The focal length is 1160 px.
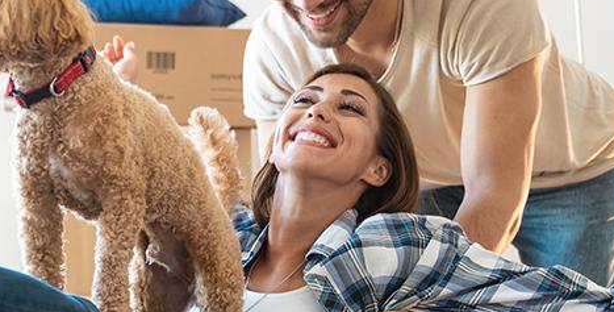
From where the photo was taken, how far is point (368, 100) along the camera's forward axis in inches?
67.3

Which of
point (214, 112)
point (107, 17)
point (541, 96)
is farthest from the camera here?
point (107, 17)

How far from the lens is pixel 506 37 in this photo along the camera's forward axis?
5.85ft

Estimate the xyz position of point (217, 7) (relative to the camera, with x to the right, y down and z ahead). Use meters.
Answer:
(-0.20, -0.33, 2.57)

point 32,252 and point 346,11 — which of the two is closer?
point 32,252

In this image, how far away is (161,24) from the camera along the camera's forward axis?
8.19ft

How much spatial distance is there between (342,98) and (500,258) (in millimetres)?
384

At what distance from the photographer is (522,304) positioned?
138 centimetres

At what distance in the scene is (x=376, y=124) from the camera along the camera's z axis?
169 cm

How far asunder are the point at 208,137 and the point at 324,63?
0.39m

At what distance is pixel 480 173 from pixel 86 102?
729mm

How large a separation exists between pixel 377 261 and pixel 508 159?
435 mm

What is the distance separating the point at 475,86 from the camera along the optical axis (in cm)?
180

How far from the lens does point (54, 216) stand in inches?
52.2

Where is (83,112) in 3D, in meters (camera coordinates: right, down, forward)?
(-0.24, -0.05, 1.25)

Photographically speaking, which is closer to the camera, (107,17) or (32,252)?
(32,252)

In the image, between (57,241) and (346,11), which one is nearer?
(57,241)

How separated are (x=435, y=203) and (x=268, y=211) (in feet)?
1.56

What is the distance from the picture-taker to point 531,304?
4.55 ft

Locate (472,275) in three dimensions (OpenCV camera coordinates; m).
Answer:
(0.19, 0.14, 1.40)

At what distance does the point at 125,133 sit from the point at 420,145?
0.87 metres

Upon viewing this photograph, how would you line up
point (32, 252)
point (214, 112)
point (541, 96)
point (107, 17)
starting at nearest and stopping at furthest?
point (32, 252) < point (214, 112) < point (541, 96) < point (107, 17)

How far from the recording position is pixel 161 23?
250cm
